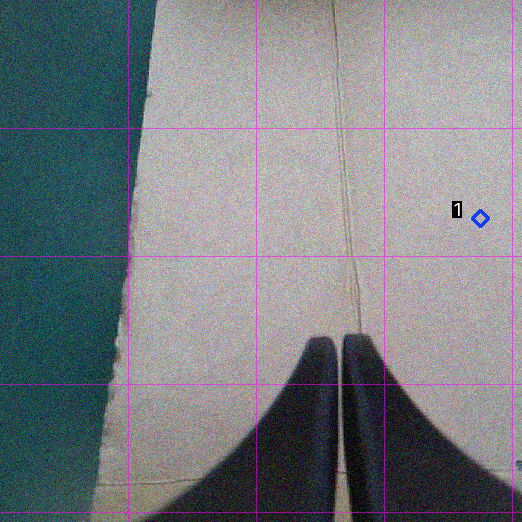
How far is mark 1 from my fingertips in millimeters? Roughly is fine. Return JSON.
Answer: {"estimate_mm": 151}
